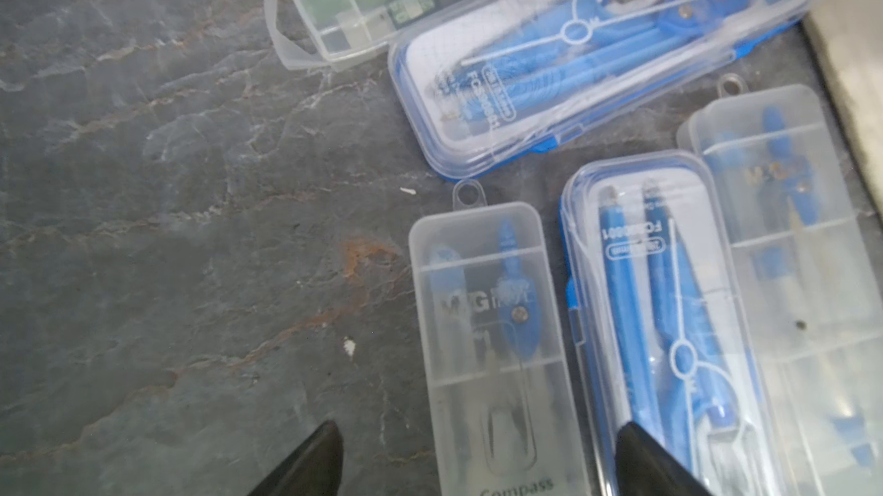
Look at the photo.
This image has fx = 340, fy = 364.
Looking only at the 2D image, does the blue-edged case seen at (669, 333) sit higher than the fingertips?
yes
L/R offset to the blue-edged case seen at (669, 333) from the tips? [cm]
5.7 cm right
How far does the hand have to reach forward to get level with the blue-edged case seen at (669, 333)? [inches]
0.7 in
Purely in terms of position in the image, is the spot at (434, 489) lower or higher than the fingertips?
lower
